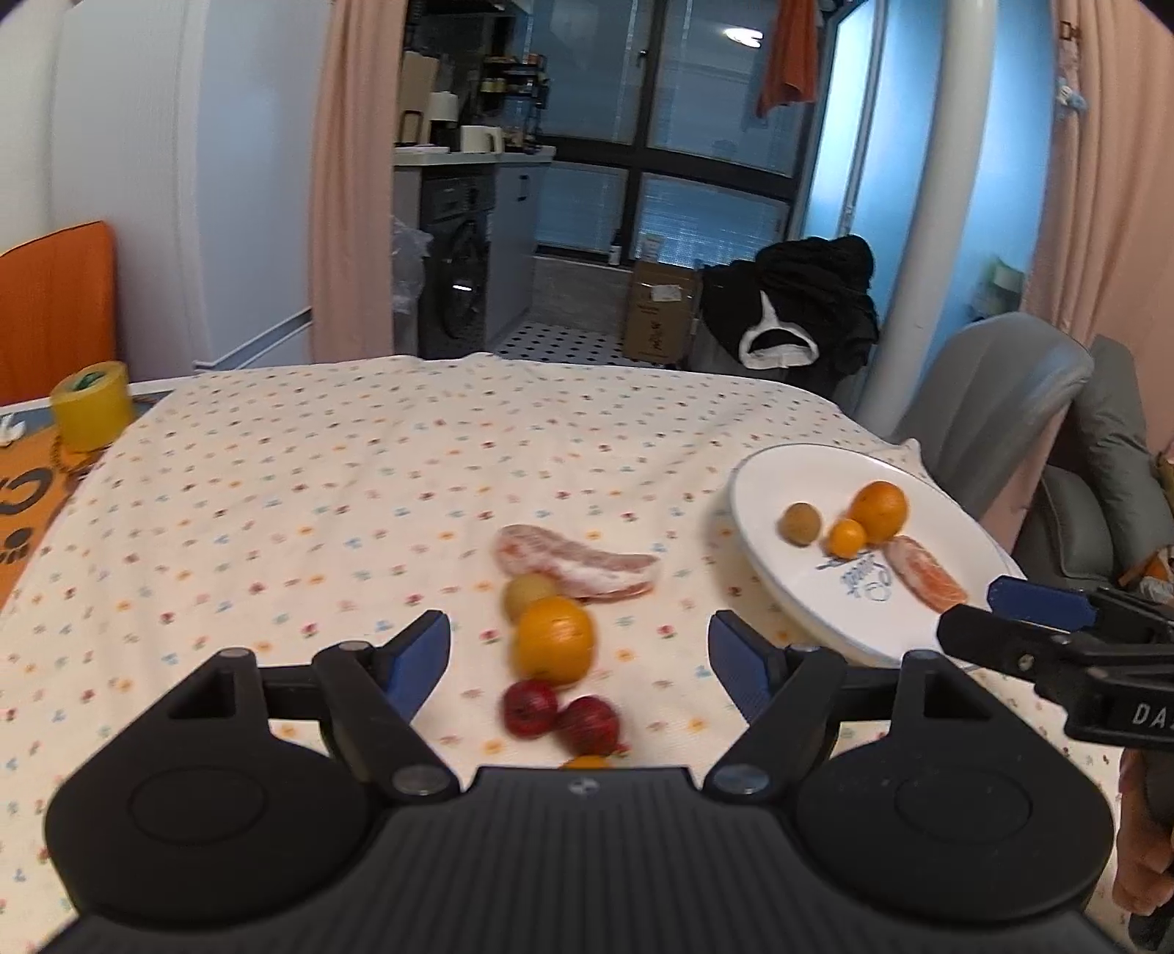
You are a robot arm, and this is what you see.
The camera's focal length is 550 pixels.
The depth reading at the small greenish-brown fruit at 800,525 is 0.321 m.
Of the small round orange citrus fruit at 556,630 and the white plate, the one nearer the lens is the small round orange citrus fruit.
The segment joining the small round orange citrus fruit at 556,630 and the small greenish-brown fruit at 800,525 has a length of 0.183 m.
